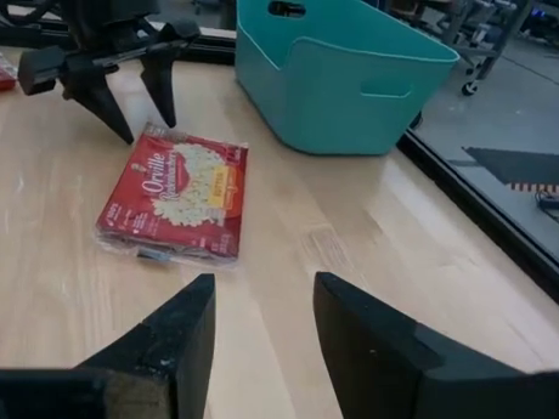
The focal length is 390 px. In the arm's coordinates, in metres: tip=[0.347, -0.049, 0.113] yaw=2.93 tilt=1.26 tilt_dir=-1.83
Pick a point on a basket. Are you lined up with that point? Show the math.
Basket: at (343, 72)
Spot straight below the gripper: below the image
Gap right in the image ≈ 0.100 m
Gap up in the image ≈ 0.292 m
Image right, in the arm's axes = (cos(yaw), sin(yaw)) = (cos(2.93), sin(2.93)) = (-0.978, 0.210)
Image up, in the arm's axes = (-sin(yaw), cos(yaw)) = (-0.210, -0.978)
Move = gap right × image right + gap up × image up = 0.100 × (-0.978, 0.210) + 0.292 × (-0.210, -0.978) = (-0.159, -0.265) m
Target = tip + move = (0.347, -0.049) + (-0.159, -0.265) = (0.188, -0.314) m
Length of the move = √((-0.159)² + (-0.265)²) = 0.309 m
Lined up (within 0.02 m)? 0.309 ≥ 0.02, so no
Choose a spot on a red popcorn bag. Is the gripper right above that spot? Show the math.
Red popcorn bag: at (170, 218)
Spot straight below the gripper: below the image
Gap right in the image ≈ -0.036 m
Gap up in the image ≈ 0.160 m
Image right, in the arm's axes = (cos(yaw), sin(yaw)) = (cos(2.93), sin(2.93)) = (-0.978, 0.210)
Image up, in the arm's axes = (-sin(yaw), cos(yaw)) = (-0.210, -0.978)
Move = gap right × image right + gap up × image up = -0.036 × (-0.978, 0.210) + 0.160 × (-0.210, -0.978) = (0.002, -0.164) m
Target = tip + move = (0.347, -0.049) + (0.002, -0.164) = (0.349, -0.213) m
Length of the move = √(0.002² + (-0.164)²) = 0.164 m
Lined up (within 0.02 m)? 0.164 ≥ 0.02, so no
